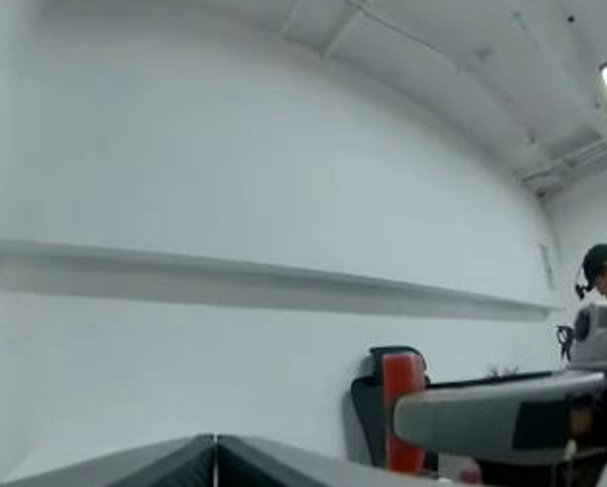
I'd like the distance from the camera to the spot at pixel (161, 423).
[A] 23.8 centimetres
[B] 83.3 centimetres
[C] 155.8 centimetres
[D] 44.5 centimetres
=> B
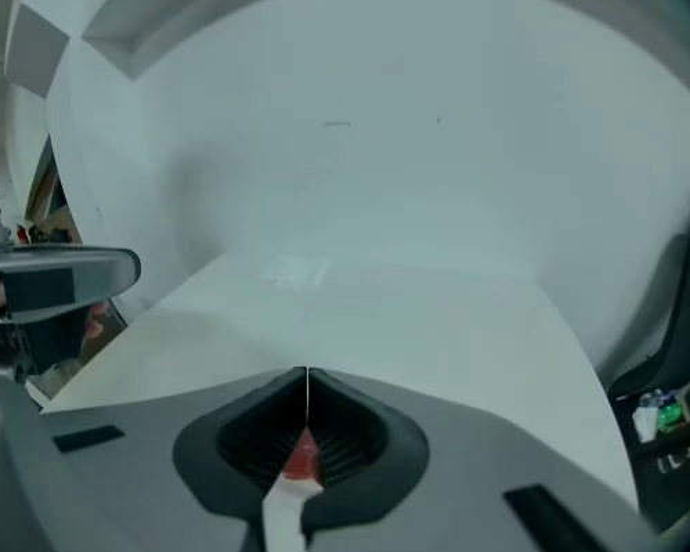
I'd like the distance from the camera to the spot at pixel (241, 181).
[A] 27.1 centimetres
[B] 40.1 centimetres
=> B
